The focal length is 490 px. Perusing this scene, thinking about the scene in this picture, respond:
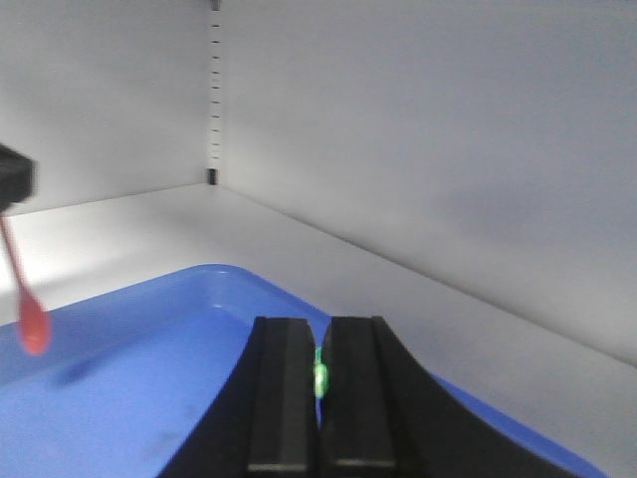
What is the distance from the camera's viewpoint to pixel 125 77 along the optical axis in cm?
59.5

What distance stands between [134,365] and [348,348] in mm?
267

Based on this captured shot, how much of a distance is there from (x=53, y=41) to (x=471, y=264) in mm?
492

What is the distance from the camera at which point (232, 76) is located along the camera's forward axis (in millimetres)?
652

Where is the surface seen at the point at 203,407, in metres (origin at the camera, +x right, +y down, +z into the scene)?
(-0.069, 0.112, 0.299)

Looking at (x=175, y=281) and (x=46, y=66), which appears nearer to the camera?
(x=175, y=281)

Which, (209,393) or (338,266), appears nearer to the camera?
(209,393)

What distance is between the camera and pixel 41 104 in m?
0.536

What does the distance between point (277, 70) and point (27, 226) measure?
331 millimetres

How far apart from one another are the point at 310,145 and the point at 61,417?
396 millimetres

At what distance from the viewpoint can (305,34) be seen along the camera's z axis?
1.836ft

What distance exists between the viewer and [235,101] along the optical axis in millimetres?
659

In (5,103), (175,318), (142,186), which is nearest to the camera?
(175,318)

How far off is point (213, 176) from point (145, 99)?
142 millimetres

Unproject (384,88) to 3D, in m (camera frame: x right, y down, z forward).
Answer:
(0.068, -0.139, 0.507)

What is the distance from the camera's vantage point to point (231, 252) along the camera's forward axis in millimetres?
529

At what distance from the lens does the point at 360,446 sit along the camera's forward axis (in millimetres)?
78

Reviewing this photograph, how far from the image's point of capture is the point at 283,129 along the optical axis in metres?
0.616

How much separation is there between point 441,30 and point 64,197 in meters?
0.458

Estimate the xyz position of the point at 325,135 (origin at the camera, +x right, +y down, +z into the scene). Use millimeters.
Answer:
(9, -101, 573)

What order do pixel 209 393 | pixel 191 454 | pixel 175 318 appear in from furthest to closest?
pixel 175 318 > pixel 209 393 > pixel 191 454

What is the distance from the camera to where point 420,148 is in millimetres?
495

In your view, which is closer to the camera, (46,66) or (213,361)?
(213,361)
